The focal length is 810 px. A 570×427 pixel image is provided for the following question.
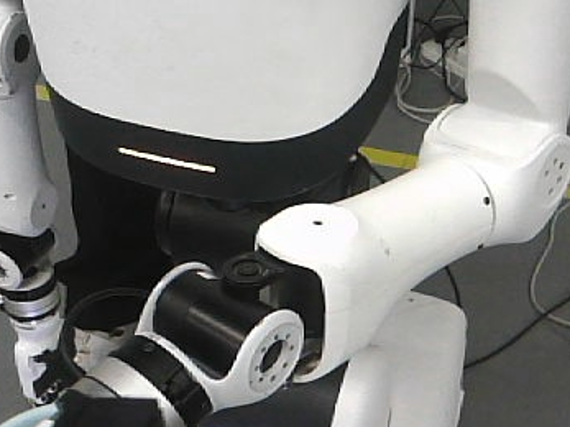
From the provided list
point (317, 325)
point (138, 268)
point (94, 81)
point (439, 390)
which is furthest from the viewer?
point (439, 390)

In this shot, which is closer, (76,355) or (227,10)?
(227,10)

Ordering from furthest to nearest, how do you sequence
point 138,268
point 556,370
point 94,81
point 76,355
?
point 556,370, point 138,268, point 76,355, point 94,81

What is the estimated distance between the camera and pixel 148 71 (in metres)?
0.577

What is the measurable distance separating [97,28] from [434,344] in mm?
743

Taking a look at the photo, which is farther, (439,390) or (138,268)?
(439,390)

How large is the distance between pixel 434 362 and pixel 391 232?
26.59 inches

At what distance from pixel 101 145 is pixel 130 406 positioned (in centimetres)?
54.5

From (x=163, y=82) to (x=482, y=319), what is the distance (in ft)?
3.880

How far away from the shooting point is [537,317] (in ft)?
5.278

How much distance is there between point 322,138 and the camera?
60.0cm

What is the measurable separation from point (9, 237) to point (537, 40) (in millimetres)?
612

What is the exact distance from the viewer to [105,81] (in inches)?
23.55

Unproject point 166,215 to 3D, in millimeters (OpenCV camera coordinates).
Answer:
(-111, 3, 783)

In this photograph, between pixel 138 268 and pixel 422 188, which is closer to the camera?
pixel 422 188

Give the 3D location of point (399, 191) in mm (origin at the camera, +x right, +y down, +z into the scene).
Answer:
(76, -15, 534)

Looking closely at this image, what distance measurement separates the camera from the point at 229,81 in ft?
1.845

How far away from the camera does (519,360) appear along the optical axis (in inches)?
60.14

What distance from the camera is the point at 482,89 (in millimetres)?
586

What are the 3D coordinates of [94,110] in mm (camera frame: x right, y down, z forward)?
(-139, -75, 621)

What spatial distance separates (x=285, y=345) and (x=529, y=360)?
1.206 meters

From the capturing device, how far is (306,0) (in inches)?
20.64

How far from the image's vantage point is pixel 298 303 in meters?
0.467
